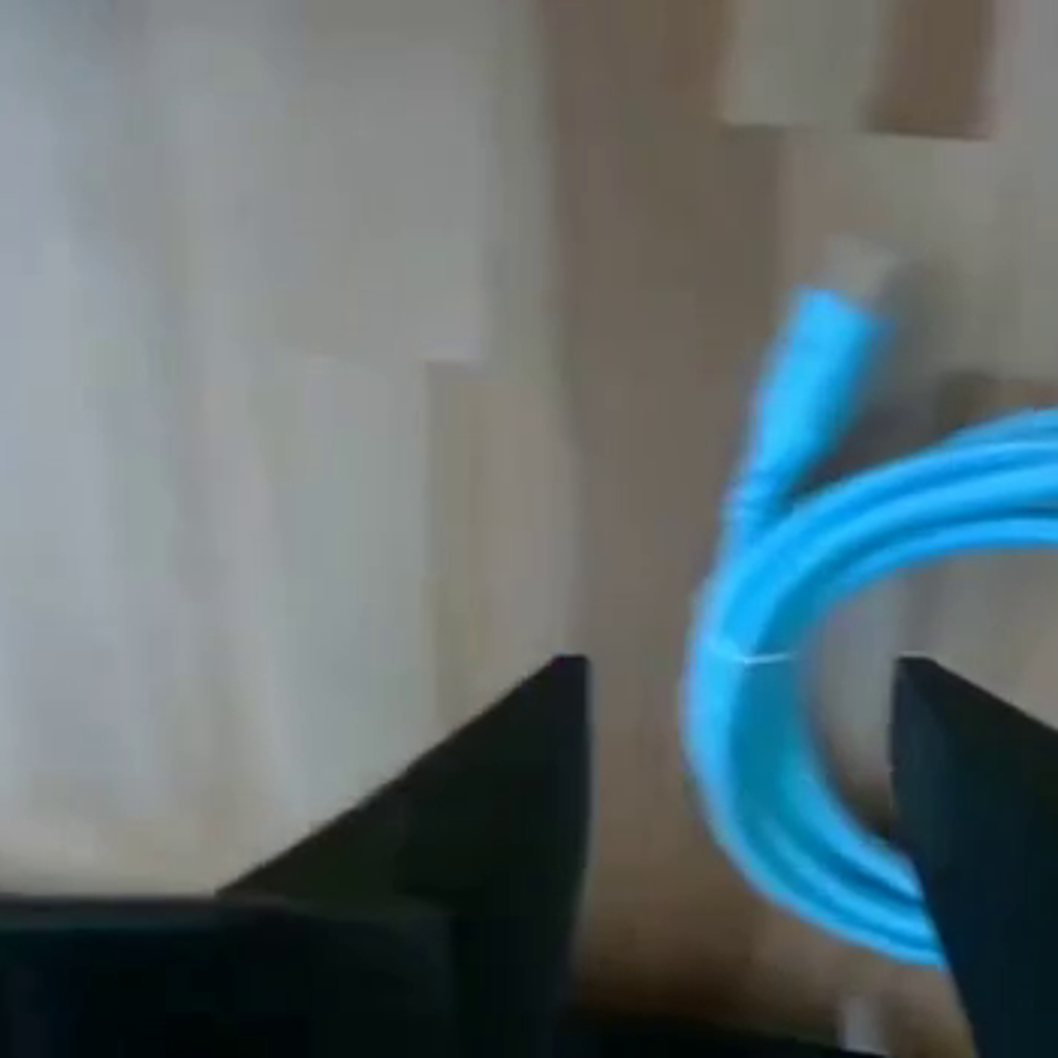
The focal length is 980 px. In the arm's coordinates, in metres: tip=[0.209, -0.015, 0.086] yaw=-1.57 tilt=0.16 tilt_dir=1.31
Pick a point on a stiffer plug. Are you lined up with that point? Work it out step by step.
Stiffer plug: at (833, 311)
Where the gripper would land: (778, 518)
Error right in the picture: about 0.009 m
Error up in the picture: about 0.039 m
Picture right, in the arm's axes = (cos(yaw), sin(yaw)) = (cos(-1.57), sin(-1.57)) = (0.001, -1.000)
Picture up, in the arm's axes = (-sin(yaw), cos(yaw)) = (1.000, 0.001)
Move = error right * picture right + error up * picture up = 0.009 * (0.001, -1.000) + 0.039 * (1.000, 0.001) = (0.039, -0.009) m
Goal = tip + move = (0.209, -0.015) + (0.039, -0.009) = (0.248, -0.024) m
Length of the move = sqrt(0.039^2 + (-0.009)^2) = 0.040 m
Lined up (within 0.02 m)? 0.040 >= 0.02, so no
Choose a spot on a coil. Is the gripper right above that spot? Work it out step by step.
Coil: at (1044, 664)
Where the gripper would land: (778, 518)
Error right in the picture: about 0.057 m
Error up in the picture: about -0.035 m
Picture right, in the arm's axes = (cos(yaw), sin(yaw)) = (cos(-1.57), sin(-1.57)) = (0.001, -1.000)
Picture up, in the arm's axes = (-sin(yaw), cos(yaw)) = (1.000, 0.001)
Move = error right * picture right + error up * picture up = 0.057 * (0.001, -1.000) + (-0.035) * (1.000, 0.001) = (-0.035, -0.057) m
Goal = tip + move = (0.209, -0.015) + (-0.035, -0.057) = (0.174, -0.072) m
Length of the move = sqrt((-0.035)^2 + (-0.057)^2) = 0.067 m
Lined up (within 0.02 m)? 0.067 >= 0.02, so no
